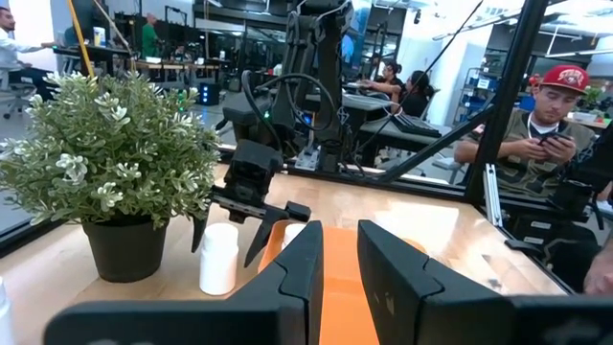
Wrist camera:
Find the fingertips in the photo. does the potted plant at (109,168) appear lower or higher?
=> higher
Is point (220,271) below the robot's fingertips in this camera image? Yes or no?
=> yes
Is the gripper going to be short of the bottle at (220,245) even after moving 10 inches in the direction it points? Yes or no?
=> no
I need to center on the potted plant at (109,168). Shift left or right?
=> left
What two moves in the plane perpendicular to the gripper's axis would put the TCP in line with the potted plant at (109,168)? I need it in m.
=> 0.172 to the left and 0.024 down
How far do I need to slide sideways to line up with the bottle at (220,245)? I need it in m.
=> 0.101 to the left
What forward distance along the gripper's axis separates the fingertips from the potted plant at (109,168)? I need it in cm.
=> 13.9
